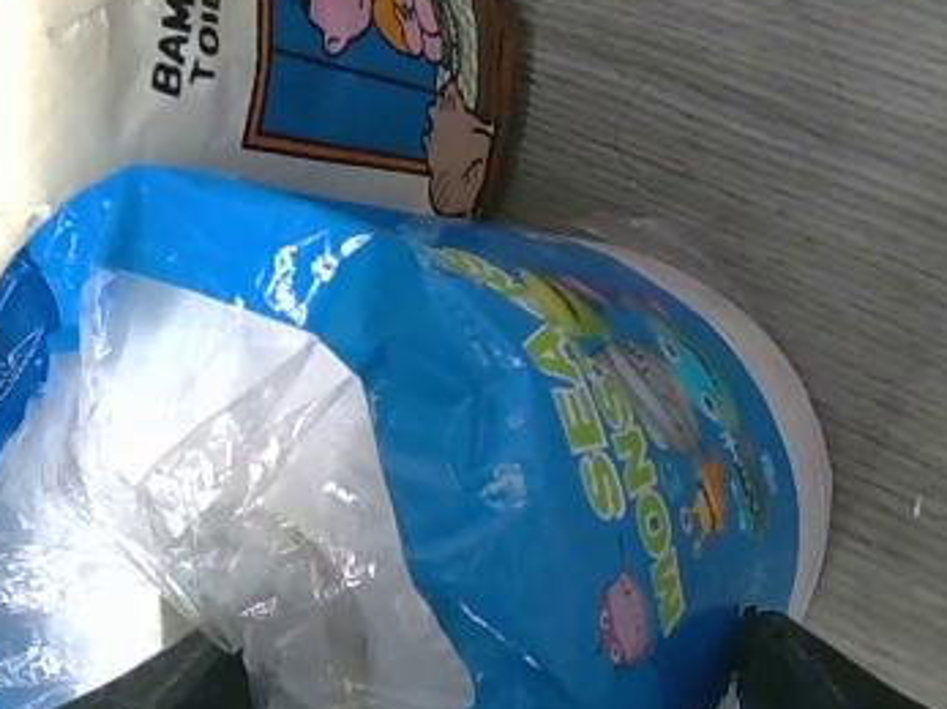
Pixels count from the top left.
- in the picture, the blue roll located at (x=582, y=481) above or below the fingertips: above
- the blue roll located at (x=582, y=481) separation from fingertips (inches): 2.0
